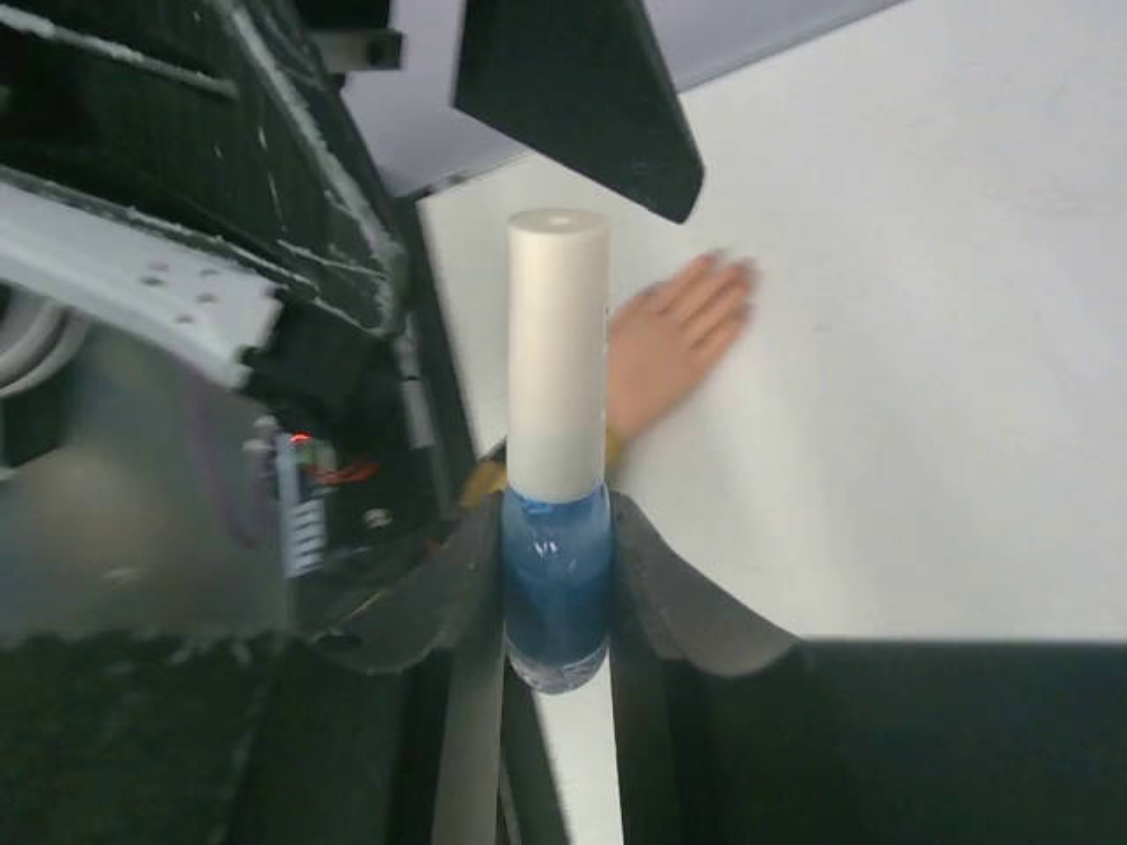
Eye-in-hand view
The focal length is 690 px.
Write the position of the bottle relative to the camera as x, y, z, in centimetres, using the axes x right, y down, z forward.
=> (-0.1, -0.7, 10.5)
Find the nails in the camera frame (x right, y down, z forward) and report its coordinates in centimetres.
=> (12.7, -13.7, 54.9)
